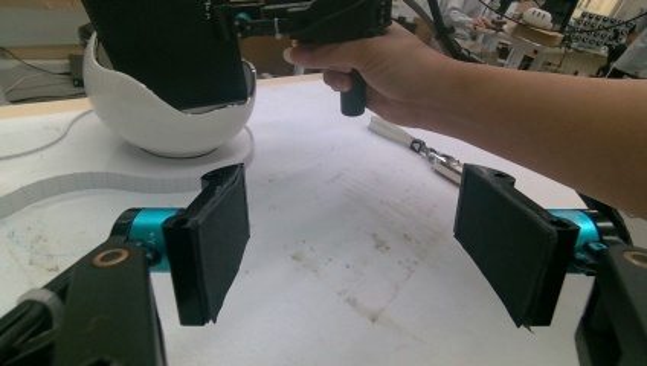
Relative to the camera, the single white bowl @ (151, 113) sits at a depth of 242 mm.
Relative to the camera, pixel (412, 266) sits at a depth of 268 mm.
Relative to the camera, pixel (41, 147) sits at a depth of 268 mm.
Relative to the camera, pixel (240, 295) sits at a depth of 210 mm.
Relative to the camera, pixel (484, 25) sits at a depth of 2510 mm.
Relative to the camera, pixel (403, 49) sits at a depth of 251 mm.
